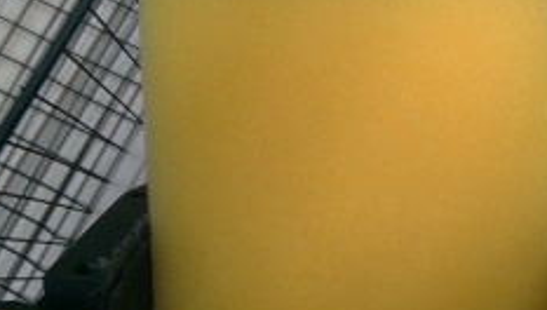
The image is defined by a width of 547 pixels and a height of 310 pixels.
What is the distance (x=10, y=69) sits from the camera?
214mm

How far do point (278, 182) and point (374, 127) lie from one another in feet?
0.054

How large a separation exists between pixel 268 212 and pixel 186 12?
0.110 ft

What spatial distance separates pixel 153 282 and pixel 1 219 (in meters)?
0.150

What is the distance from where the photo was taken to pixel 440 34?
0.249ft

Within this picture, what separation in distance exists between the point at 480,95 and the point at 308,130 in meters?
0.026

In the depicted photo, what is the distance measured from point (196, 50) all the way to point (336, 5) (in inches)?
0.89

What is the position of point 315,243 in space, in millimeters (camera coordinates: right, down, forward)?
(6, 13, 75)

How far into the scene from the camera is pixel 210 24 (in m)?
0.080

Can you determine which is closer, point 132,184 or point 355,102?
point 355,102

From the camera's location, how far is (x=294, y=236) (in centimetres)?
7.5

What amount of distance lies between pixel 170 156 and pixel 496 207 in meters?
0.050

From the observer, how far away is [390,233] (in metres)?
0.074

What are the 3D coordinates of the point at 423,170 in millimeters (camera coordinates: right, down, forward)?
(22, 2, 74)

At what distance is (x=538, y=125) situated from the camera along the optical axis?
0.245 ft

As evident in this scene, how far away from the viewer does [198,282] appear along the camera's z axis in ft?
0.253

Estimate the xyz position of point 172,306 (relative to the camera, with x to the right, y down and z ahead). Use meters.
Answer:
(-0.015, 0.023, 0.078)

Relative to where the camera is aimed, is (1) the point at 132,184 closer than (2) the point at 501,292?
No

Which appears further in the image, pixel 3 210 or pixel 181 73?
pixel 3 210

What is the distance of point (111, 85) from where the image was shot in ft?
0.693

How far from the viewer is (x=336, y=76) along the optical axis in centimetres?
7.6
